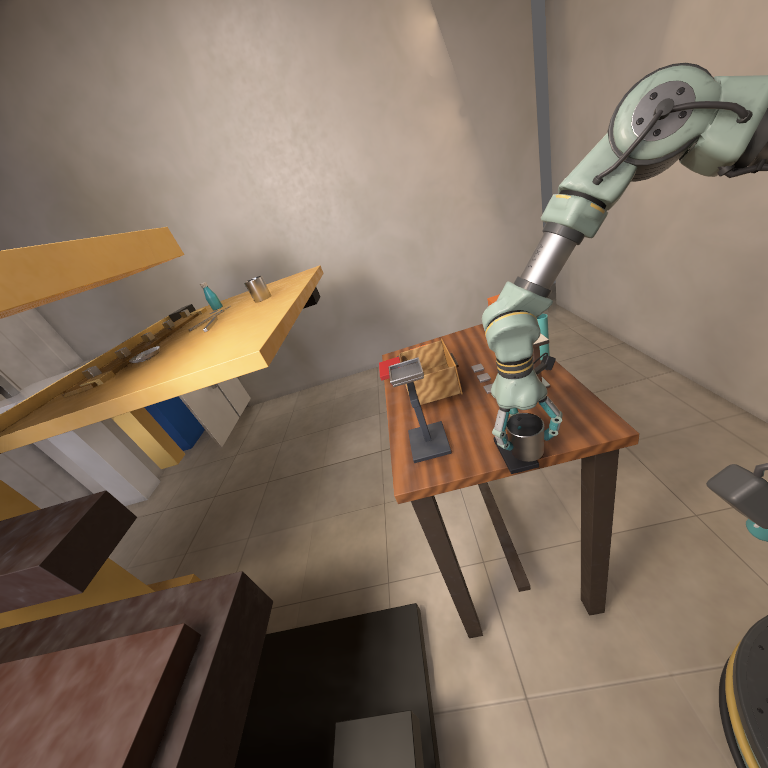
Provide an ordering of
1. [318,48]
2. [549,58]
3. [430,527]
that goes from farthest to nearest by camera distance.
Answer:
[549,58] → [318,48] → [430,527]

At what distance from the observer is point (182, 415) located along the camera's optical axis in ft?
9.23

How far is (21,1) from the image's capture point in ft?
5.69

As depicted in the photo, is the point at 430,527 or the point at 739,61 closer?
the point at 430,527

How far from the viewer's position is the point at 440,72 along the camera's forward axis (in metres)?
1.96

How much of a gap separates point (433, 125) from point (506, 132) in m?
0.50

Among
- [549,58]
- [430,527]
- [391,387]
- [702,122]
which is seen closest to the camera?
[702,122]

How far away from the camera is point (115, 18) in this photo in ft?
5.85

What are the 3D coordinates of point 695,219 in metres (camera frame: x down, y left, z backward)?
(-0.740, -1.401, -1.413)

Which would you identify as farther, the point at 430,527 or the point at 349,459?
the point at 349,459

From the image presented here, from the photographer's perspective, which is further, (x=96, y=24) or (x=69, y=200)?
(x=69, y=200)

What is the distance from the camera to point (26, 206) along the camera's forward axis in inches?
87.37

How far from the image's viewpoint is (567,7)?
1.77 m

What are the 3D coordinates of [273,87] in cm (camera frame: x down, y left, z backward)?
(-184.8, 68.9, -195.8)

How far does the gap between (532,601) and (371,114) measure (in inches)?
108.48

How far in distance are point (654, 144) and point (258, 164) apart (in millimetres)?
2474

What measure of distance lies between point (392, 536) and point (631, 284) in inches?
79.59

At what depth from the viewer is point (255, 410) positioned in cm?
304.0

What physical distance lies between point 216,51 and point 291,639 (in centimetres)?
309.1

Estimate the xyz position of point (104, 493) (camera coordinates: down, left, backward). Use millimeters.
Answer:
(287, 733, -825)

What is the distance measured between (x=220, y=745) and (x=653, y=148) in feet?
3.78

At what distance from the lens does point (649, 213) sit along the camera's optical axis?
1639 millimetres

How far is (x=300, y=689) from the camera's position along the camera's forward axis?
1058mm
